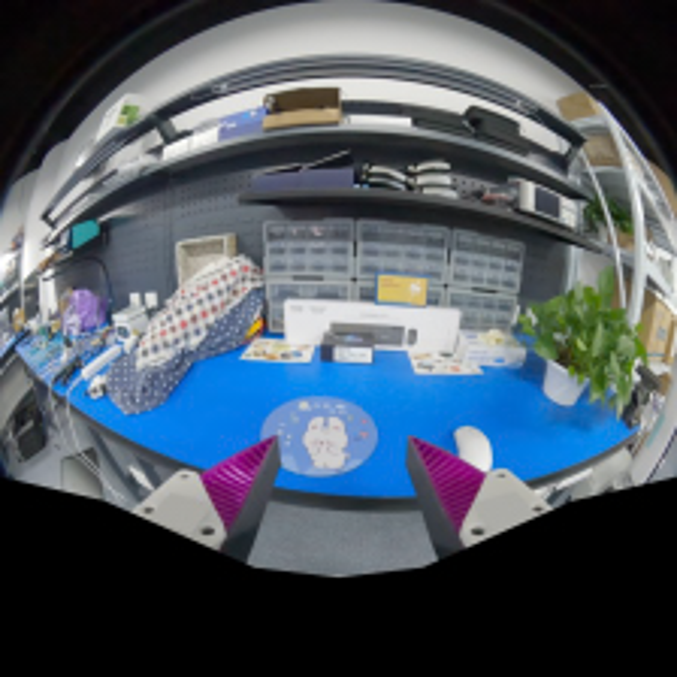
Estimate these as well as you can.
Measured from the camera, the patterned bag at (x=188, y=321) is 26.0 inches away.
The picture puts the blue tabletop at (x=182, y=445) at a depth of 15.7 inches.
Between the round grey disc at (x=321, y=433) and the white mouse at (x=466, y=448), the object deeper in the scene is the round grey disc.
